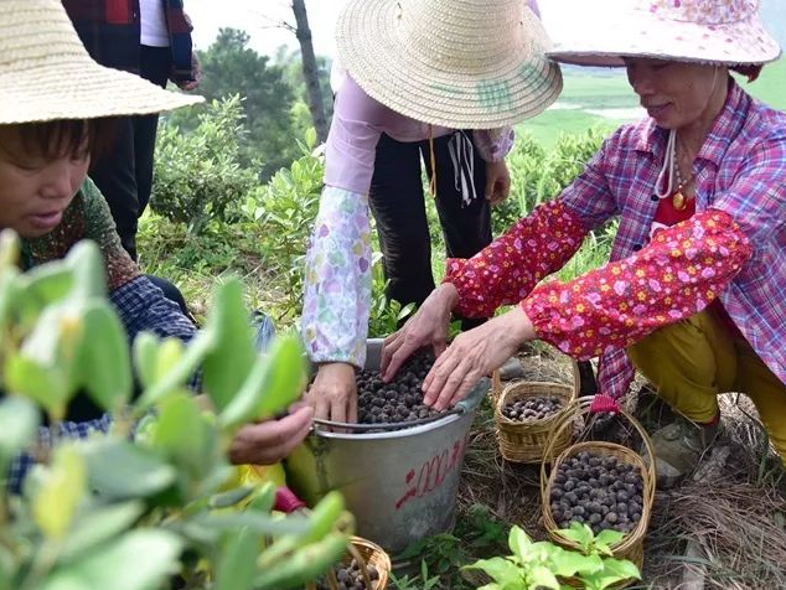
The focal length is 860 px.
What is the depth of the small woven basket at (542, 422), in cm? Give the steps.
Edges: (574, 363), (504, 459)
Real size ≈ 29.9 cm
Apparent size = sqrt((574 - 504)^2 + (459 - 363)^2) = 119 px
Depth = focal length * real size / apparent size = 860 * 29.9 / 119 = 216.1 cm
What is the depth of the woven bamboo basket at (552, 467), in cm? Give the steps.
Edges: (614, 403), (614, 556)
Real size ≈ 33.2 cm
Apparent size = 556 - 403 = 153 px
Depth = focal length * real size / apparent size = 860 * 33.2 / 153 = 186.6 cm
